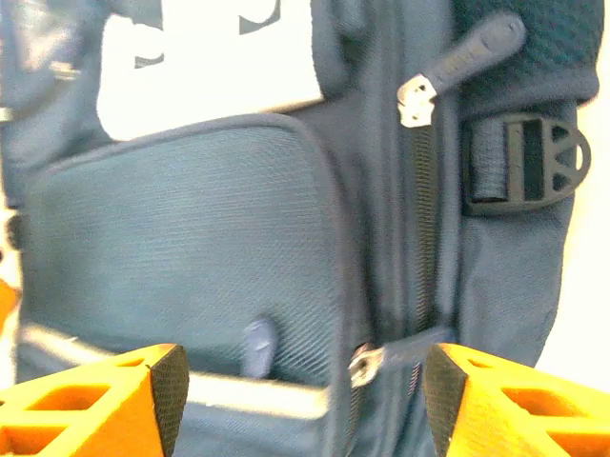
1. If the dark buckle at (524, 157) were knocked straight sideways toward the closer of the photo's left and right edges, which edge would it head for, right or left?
right
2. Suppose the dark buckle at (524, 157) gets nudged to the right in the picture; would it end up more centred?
no
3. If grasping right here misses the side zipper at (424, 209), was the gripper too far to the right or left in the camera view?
left
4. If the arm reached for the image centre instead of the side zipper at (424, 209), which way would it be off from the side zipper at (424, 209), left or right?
left
